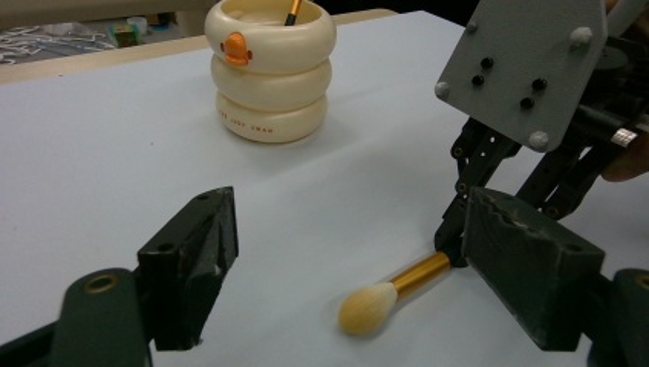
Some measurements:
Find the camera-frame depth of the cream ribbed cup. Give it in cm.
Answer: About 24.9 cm.
